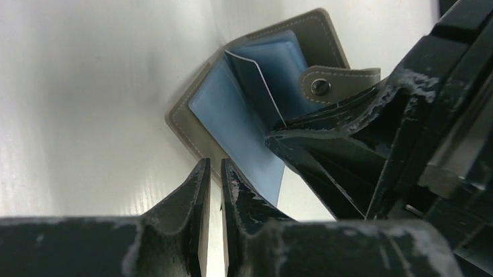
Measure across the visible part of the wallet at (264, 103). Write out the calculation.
Actual span ≈ 9.4 cm
Edges: (217, 161), (331, 23)
Apparent span = √((331 - 217)² + (161 - 23)²) = 179 px
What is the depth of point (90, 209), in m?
0.15
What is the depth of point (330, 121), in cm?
13.1
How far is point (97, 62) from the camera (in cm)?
15.6
